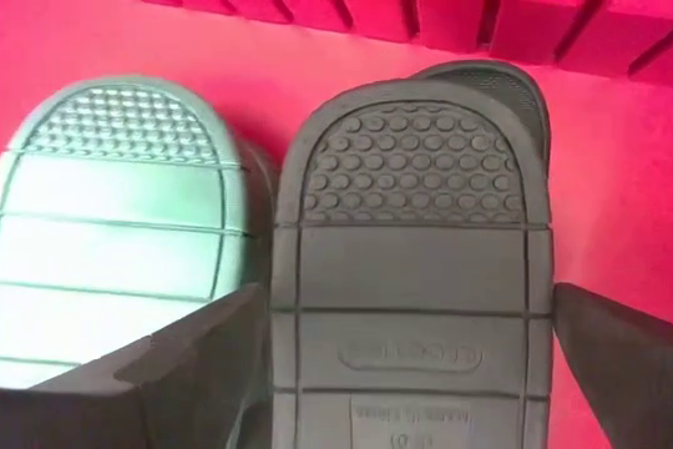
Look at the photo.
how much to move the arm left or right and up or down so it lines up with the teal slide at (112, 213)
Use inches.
left 4, then up 0
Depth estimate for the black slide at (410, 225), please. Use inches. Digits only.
4
